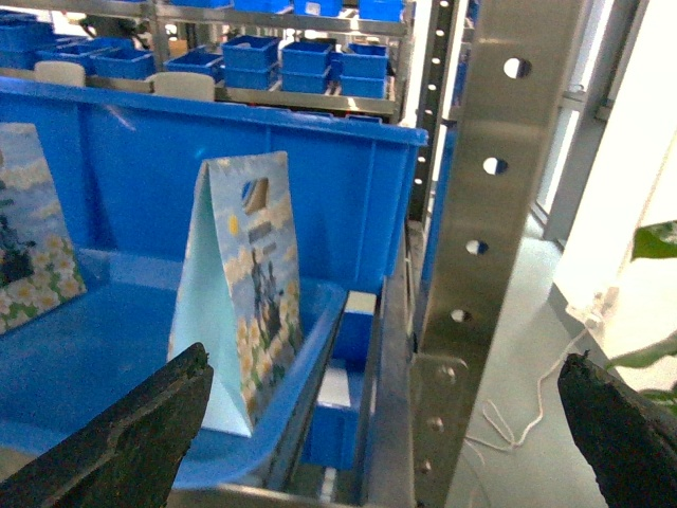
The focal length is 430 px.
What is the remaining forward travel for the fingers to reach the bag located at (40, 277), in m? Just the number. 0.22
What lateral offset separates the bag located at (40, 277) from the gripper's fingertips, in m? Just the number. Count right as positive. -0.27
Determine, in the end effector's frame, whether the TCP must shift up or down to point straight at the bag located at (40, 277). down
